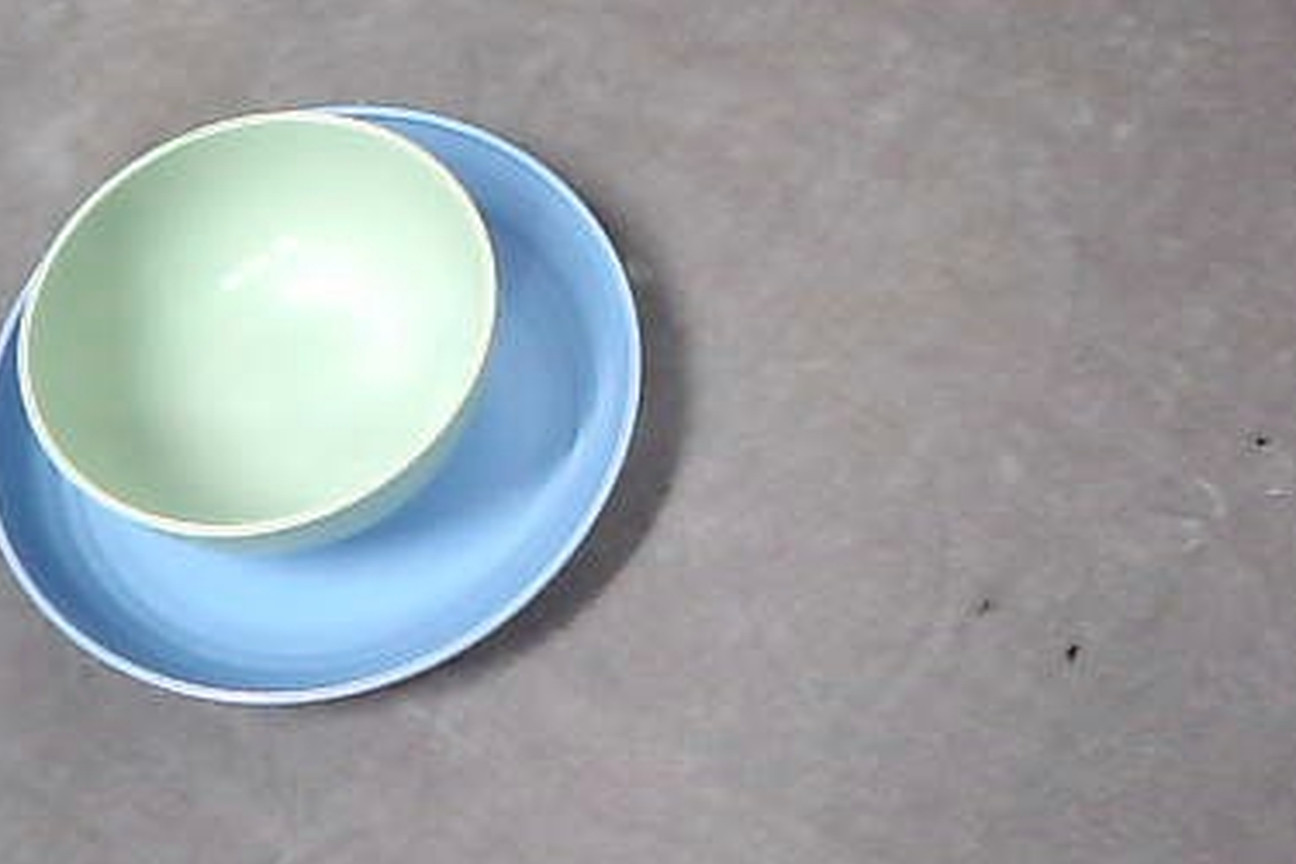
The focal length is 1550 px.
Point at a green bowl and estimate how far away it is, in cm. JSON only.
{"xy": [257, 316], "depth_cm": 48.8}
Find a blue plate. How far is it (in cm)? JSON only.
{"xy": [333, 620], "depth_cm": 45.1}
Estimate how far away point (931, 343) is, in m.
0.455
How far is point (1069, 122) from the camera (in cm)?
47.6
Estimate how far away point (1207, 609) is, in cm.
41.2
